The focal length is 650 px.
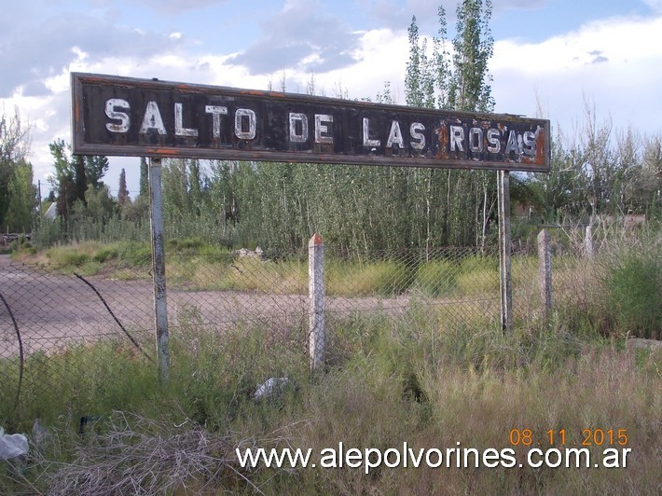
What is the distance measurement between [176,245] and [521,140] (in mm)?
13159

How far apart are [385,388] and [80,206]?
30574 mm

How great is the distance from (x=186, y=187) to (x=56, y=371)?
68.8 feet

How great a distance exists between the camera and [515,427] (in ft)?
14.6

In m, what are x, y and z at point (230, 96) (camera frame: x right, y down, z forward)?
(-0.86, -1.30, 5.58)

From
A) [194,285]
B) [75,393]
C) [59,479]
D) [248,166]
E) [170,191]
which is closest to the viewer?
[59,479]

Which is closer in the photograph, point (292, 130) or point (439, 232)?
point (292, 130)

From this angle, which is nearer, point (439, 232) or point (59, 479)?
point (59, 479)

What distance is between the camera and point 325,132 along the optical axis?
6.11m

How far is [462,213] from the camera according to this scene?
1361cm

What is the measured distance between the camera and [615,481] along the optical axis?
12.3 ft

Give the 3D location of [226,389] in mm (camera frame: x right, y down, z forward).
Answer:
(-814, 1097, 5035)

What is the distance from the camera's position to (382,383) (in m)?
5.16

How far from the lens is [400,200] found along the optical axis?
1358 centimetres

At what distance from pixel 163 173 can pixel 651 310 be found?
2113 cm

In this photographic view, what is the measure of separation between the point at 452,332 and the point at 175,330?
282cm

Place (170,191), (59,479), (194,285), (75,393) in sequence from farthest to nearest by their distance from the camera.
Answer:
(170,191), (194,285), (75,393), (59,479)

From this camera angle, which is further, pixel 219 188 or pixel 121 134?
pixel 219 188

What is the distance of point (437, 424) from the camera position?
448 centimetres

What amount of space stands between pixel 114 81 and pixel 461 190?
383 inches

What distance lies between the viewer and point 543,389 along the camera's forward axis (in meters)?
5.27

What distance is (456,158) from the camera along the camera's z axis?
23.1 ft

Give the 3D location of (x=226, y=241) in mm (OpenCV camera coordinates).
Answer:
(-3146, -210, 19453)
